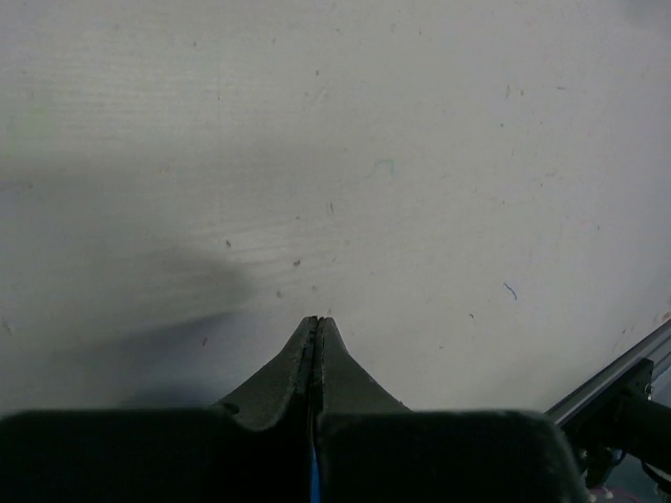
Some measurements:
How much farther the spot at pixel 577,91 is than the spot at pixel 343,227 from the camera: 10.2 cm.
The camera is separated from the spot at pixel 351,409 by 7.2 cm.
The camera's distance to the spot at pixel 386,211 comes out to 20.6 cm.
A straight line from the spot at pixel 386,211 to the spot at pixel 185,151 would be 10.0 cm long.
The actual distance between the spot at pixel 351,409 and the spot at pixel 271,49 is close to 13.7 cm.
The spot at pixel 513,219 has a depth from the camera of 27.5 cm.
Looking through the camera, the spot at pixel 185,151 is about 14.4 cm away.
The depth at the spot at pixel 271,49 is 15.5 cm.
